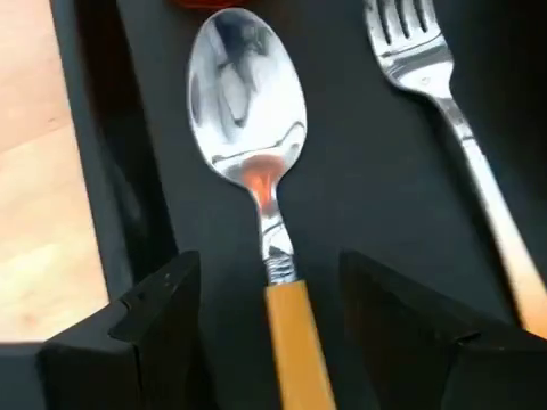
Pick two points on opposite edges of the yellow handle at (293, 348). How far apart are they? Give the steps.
Actual span ≈ 1.6 cm
Endpoints: (274, 352), (320, 344)
Apparent span = √((320 − 274)² + (352 − 344)²) = 47 px
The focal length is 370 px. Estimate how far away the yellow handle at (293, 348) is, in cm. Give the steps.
Depth = focal length × actual span / apparent span = 370 × 1.6 / 47 = 12.6 cm
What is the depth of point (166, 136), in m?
0.154
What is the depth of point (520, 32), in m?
0.139
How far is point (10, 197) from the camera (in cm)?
16.2
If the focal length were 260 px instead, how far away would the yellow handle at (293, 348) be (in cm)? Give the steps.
Depth = focal length × actual span / apparent span = 260 × 1.6 / 47 = 8.9 cm
